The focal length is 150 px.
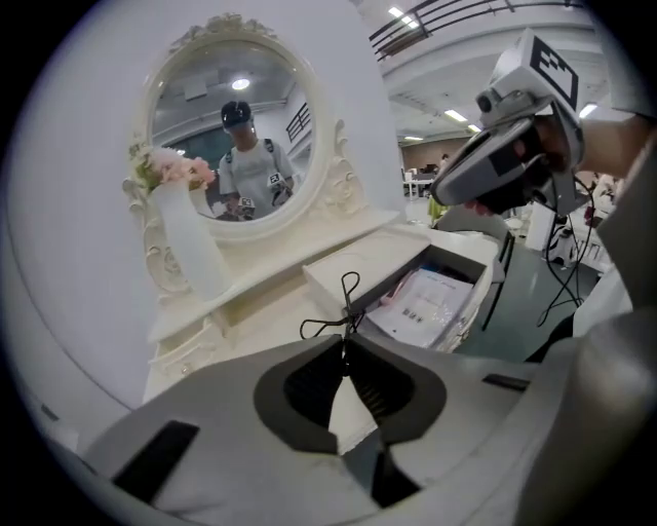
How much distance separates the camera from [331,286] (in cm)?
24.3

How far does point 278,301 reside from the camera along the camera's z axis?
1.175ft

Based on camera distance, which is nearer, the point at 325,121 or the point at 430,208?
the point at 325,121

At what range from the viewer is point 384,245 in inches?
12.97

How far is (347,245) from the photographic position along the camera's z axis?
1.287 ft

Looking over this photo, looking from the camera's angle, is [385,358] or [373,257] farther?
[373,257]

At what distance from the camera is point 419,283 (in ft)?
0.869

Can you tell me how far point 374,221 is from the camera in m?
0.442

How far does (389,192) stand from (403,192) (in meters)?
0.118

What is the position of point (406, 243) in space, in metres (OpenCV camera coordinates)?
(0.147, -0.032, 0.312)

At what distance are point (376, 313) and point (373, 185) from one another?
511mm

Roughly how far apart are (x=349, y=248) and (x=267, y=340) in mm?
258

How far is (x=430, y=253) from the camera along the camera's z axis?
0.301 m

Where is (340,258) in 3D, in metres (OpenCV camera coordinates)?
(0.008, -0.001, 0.320)

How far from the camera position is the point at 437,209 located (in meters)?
2.381

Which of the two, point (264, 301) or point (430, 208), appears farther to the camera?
point (430, 208)

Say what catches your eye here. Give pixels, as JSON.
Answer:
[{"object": "open white box", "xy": [482, 270]}, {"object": "curler", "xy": [347, 301]}]

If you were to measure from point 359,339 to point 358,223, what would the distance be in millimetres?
391
